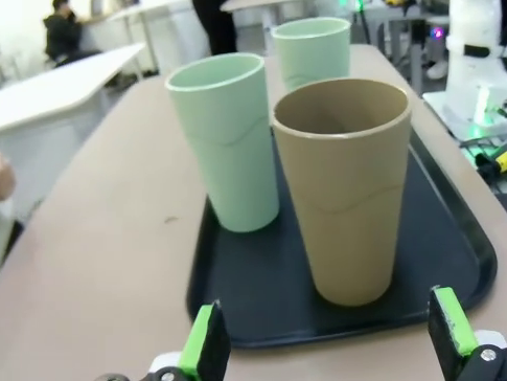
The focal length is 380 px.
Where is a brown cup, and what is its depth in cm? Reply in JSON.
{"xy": [343, 200], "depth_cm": 21.8}
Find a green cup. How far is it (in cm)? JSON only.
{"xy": [228, 140], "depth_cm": 31.2}
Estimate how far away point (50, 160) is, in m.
1.281
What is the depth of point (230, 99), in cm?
29.2
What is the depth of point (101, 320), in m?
0.298
